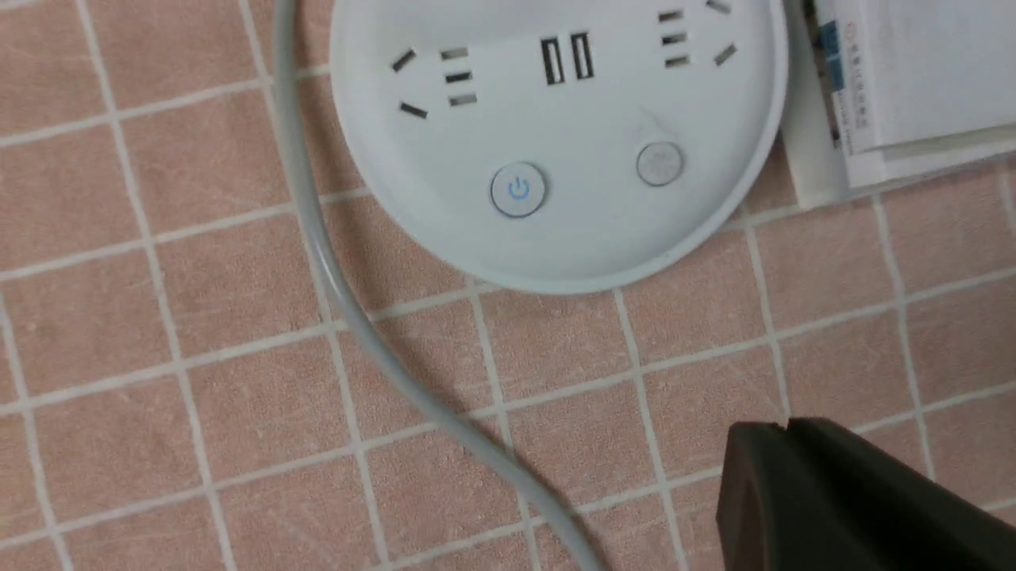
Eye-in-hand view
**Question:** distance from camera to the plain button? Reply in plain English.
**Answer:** Somewhere near 8.8 inches.

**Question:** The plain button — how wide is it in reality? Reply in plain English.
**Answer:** roughly 0.6 inches

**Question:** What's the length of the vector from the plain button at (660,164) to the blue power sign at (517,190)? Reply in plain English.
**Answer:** Best guess: 1.8 inches.

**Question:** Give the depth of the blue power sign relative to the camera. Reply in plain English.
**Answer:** I'd estimate 8.6 inches.

